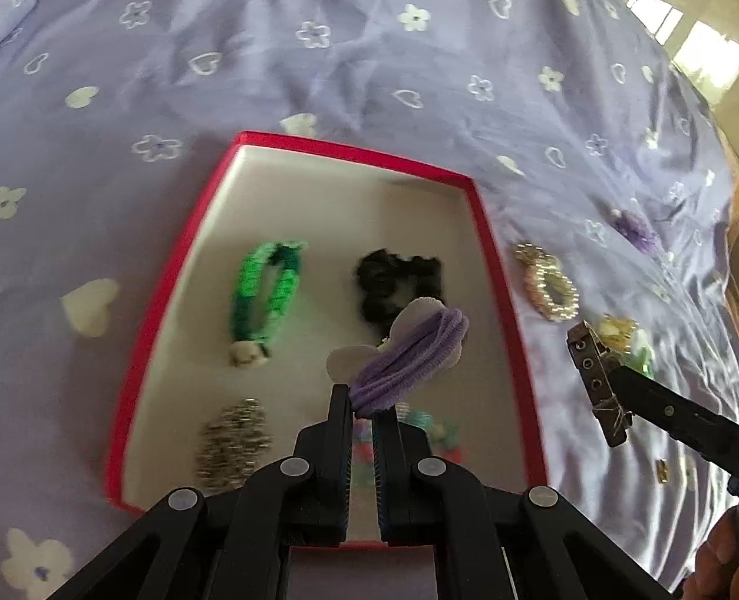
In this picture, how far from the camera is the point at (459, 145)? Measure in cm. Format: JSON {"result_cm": 37.3}
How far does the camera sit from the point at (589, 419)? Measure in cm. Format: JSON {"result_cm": 23.0}
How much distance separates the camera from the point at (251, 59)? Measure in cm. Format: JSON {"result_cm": 32.9}
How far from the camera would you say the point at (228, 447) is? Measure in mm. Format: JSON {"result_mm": 153}
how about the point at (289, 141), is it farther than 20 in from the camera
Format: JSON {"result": false}
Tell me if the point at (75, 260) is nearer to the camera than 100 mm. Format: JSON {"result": false}
